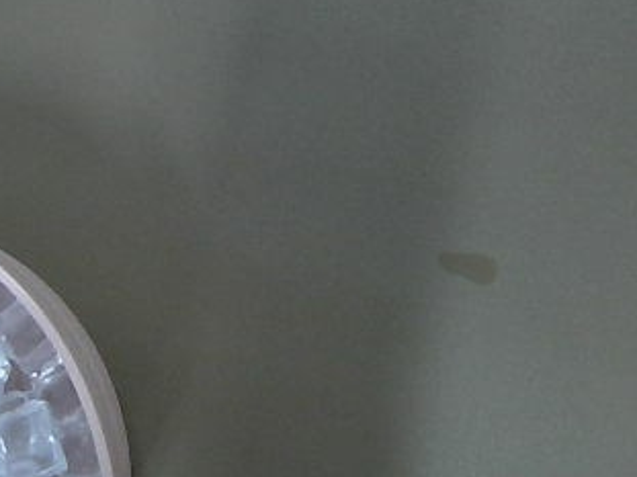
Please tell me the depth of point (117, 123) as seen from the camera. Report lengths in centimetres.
37.7 centimetres
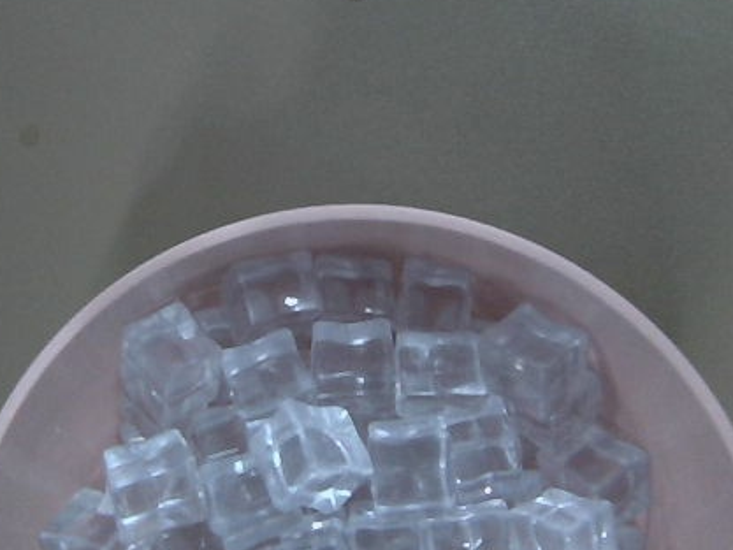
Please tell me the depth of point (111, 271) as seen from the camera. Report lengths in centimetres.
29.3 centimetres
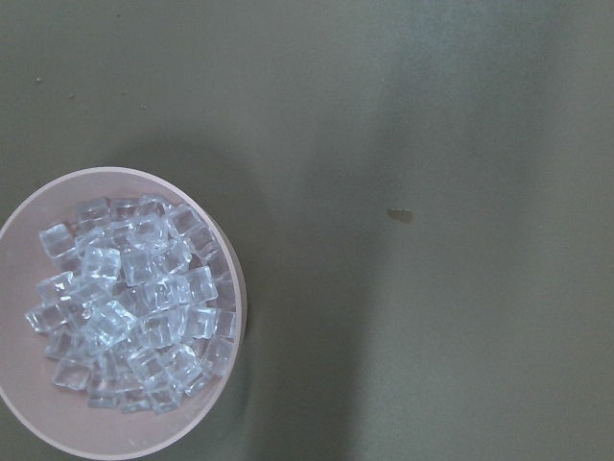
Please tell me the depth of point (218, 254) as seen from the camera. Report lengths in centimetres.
33.4 centimetres
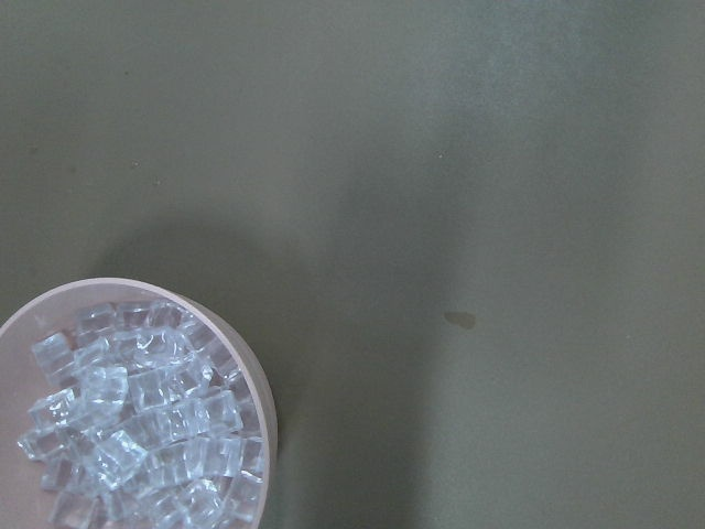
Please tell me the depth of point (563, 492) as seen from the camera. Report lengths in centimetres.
34.2 centimetres
